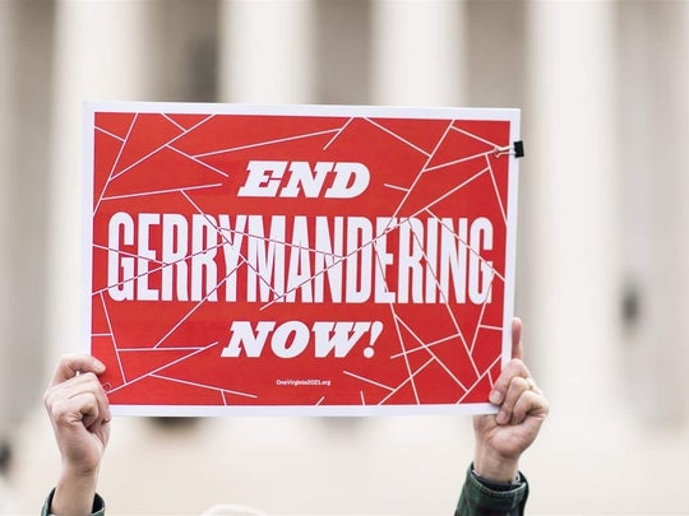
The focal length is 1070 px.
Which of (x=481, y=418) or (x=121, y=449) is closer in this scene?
(x=481, y=418)

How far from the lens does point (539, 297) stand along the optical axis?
116ft

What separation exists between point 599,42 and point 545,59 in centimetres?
178

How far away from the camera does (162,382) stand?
5319 mm

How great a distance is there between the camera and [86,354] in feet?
17.0

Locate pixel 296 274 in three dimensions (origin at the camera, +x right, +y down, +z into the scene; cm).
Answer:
(-24, 8, 544)

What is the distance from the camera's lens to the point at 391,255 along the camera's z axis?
18.0 feet

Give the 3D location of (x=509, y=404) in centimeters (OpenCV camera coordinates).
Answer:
(82, 73, 531)

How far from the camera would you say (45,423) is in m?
33.7

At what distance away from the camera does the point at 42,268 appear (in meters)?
41.3

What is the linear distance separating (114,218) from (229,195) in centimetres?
59

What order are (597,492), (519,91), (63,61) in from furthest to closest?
1. (519,91)
2. (63,61)
3. (597,492)

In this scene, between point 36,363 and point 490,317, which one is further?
point 36,363

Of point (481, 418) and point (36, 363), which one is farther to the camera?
point (36, 363)

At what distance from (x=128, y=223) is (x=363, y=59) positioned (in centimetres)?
3900

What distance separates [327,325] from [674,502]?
23.4 m

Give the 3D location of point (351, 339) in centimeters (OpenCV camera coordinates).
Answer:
(4, 42, 546)

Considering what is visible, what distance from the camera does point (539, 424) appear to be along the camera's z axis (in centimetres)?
521

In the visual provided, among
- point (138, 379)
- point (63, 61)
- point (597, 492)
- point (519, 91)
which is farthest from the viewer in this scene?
point (519, 91)

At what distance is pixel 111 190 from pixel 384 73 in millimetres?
30736

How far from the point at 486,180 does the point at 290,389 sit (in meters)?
1.47

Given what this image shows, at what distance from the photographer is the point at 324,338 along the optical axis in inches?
214

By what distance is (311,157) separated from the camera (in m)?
5.45
